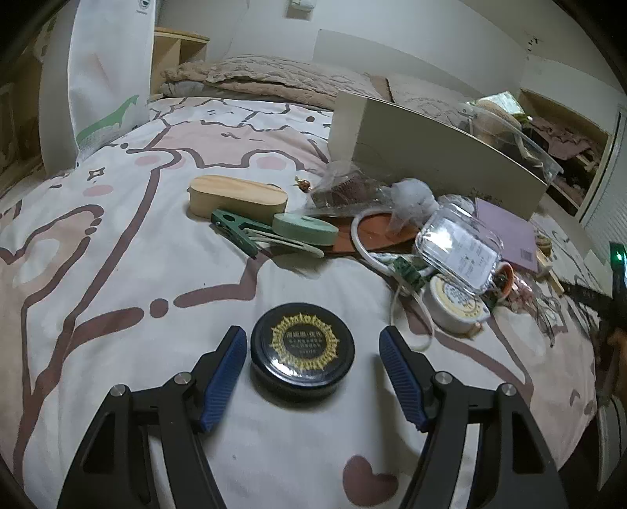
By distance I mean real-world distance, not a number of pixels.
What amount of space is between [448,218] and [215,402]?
0.225 metres

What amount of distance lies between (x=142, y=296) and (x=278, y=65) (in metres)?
0.929

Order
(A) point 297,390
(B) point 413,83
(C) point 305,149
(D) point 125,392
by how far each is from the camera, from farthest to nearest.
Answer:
1. (B) point 413,83
2. (C) point 305,149
3. (A) point 297,390
4. (D) point 125,392

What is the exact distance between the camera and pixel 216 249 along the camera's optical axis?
16.1 centimetres

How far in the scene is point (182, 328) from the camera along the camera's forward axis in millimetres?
111

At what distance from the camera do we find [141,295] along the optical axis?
115mm

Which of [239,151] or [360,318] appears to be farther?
[239,151]

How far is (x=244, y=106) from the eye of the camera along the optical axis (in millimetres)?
564

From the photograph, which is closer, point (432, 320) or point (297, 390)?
point (297, 390)

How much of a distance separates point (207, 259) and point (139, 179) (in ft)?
0.534

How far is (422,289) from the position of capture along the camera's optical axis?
0.559 ft

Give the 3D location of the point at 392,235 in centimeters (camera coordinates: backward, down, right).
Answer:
(-20.0, -2.9, 7.1)

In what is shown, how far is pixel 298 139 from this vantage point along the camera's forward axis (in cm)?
39.2

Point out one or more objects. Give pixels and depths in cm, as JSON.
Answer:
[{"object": "gold emblem", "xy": [303, 349], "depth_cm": 10.2}]

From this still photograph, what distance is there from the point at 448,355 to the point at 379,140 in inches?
7.76

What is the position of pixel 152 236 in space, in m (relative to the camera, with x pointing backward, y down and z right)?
(-0.152, -0.024, -0.120)

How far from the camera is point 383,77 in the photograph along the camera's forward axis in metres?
0.898

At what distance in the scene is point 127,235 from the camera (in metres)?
0.144
